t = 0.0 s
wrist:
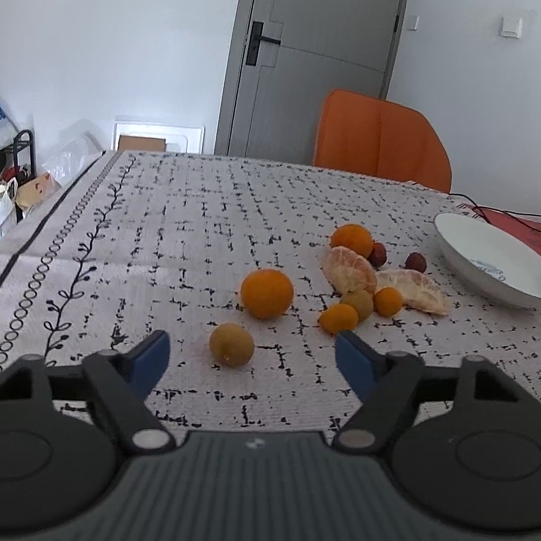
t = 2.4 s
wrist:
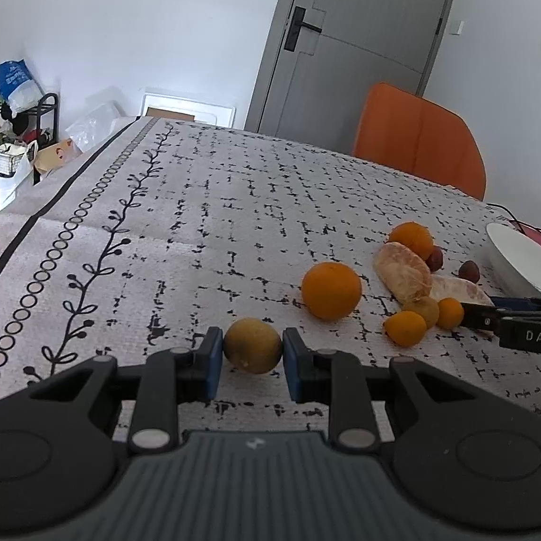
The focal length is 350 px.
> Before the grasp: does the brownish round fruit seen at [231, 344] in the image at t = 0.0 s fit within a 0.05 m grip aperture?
yep
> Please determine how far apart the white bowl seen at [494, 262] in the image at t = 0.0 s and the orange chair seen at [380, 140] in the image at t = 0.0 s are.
0.617 m
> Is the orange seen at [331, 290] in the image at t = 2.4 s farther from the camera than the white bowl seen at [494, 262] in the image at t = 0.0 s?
nope
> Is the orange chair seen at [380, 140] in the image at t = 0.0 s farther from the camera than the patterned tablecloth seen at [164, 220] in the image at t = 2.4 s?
yep
